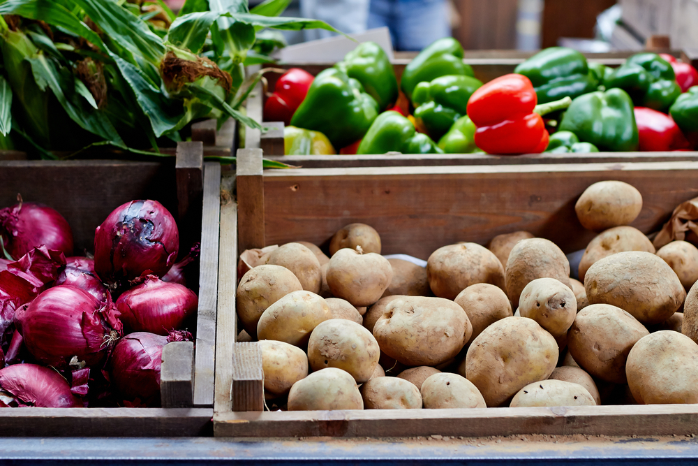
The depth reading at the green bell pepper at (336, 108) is 110.5cm.
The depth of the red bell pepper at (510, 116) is 95.7cm.
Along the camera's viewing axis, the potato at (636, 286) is 75.5cm out.
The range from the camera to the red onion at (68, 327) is 68.0cm.
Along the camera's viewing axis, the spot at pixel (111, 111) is 94.1cm out.
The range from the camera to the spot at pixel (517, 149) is 95.3cm.
